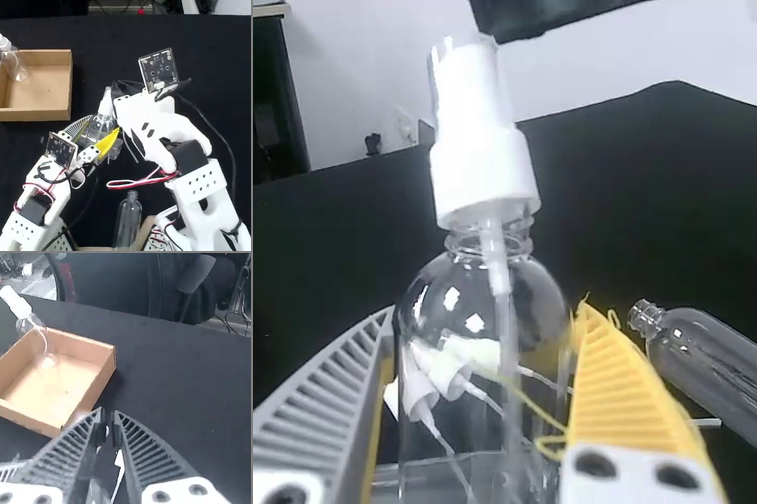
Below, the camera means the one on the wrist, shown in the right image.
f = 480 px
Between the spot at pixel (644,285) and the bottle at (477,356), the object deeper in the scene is the spot at pixel (644,285).
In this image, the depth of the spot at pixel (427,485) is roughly 11.8cm.
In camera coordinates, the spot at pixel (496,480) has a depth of 11.3cm.
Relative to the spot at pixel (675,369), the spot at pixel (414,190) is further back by 22.3cm.
